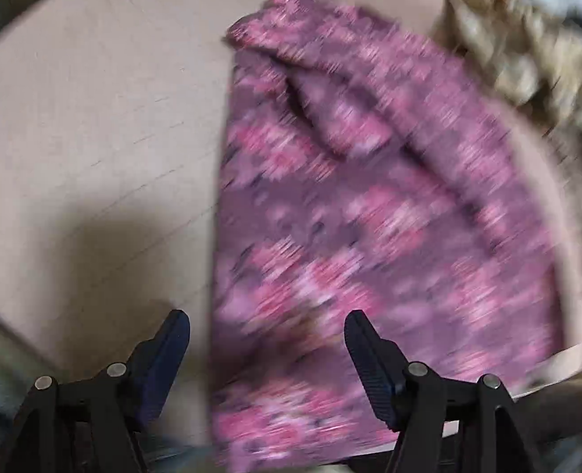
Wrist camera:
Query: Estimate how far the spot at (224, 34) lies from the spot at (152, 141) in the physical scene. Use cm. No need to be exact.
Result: 17
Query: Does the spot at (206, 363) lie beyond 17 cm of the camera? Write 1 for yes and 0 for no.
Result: 0
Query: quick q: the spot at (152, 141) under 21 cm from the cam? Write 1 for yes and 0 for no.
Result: 1
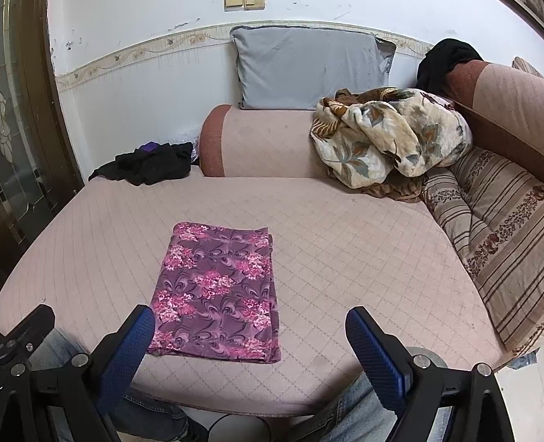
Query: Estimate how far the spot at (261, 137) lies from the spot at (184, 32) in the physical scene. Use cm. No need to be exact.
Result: 65
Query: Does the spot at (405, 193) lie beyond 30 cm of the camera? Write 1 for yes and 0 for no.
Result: 1
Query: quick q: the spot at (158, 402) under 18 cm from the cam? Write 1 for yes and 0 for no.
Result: 0
